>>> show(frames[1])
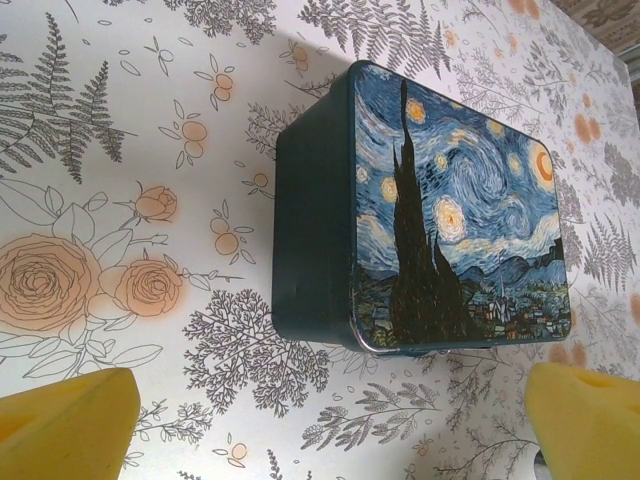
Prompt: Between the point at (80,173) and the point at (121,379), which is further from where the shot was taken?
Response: point at (80,173)

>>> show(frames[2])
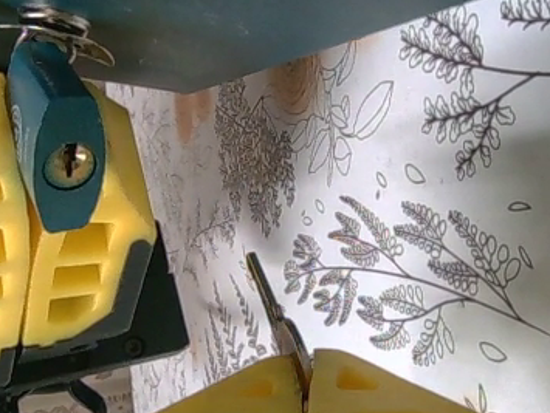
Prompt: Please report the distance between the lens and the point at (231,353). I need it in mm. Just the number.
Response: 267

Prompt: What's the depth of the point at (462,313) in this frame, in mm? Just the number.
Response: 113

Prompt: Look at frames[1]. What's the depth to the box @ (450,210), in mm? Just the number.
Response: 191

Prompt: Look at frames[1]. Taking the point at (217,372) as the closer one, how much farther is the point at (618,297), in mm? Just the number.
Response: 273

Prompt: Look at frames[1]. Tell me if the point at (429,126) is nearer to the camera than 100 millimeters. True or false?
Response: False.

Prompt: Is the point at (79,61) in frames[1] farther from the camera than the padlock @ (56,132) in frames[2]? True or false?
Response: True.

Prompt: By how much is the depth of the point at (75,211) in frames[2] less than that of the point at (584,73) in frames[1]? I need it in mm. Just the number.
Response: 423

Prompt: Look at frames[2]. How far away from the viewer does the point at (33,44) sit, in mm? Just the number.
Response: 102

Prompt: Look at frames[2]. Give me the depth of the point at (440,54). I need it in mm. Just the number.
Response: 110

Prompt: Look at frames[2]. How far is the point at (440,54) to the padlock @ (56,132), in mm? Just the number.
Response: 68

